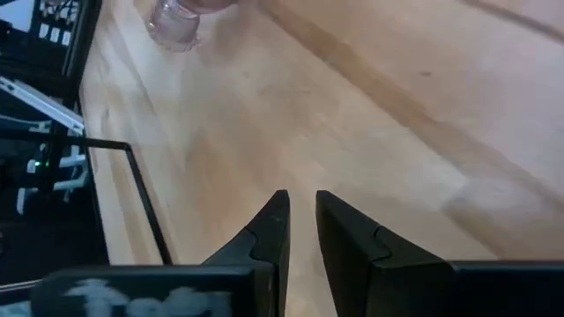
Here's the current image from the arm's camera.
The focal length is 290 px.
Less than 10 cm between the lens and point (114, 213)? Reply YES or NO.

NO.

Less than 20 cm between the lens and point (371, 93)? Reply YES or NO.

YES.

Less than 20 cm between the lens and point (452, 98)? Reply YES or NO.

YES.

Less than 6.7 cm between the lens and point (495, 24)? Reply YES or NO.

NO.

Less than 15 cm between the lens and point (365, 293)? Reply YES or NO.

YES.

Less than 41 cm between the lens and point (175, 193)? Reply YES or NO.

YES.

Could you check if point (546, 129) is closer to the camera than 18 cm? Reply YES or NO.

YES.

